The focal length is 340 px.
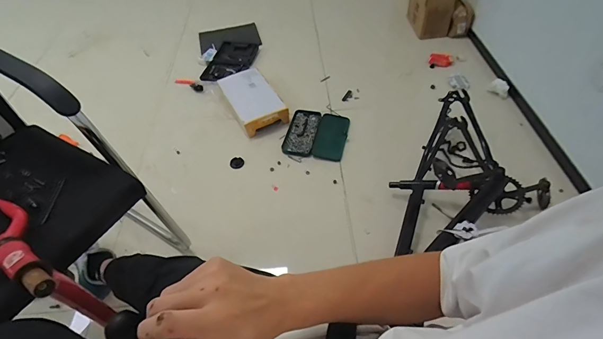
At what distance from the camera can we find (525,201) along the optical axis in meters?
1.165

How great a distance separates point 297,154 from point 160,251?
599 mm

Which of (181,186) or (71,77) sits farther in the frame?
(71,77)

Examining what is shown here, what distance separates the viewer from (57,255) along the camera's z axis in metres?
0.679

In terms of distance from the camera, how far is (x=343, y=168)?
4.326ft

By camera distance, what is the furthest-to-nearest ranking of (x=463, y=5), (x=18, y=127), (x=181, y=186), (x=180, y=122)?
(x=463, y=5) > (x=180, y=122) > (x=181, y=186) > (x=18, y=127)

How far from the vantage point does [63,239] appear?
688 millimetres

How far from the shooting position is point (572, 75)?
3.460ft

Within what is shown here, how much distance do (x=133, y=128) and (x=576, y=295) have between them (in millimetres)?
1644

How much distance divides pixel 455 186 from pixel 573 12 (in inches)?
20.27

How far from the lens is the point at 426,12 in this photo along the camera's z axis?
70.30 inches

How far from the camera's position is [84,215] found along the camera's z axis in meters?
0.714

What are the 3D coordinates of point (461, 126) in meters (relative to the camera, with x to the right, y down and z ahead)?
(0.627, -0.168, 1.354)

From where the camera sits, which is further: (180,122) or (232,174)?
(180,122)

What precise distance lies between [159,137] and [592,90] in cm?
159.9

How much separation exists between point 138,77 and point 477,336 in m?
1.931

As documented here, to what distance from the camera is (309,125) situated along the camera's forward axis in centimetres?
146.0

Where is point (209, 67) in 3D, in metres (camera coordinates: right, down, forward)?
(-0.471, -0.523, 1.767)

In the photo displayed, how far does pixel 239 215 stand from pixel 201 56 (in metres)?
0.997

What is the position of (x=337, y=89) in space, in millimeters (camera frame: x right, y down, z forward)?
(174, -383, 1654)

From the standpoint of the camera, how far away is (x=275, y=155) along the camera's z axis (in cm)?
136.6

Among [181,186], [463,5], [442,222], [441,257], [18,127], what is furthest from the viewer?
[463,5]

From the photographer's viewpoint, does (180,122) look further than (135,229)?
Yes
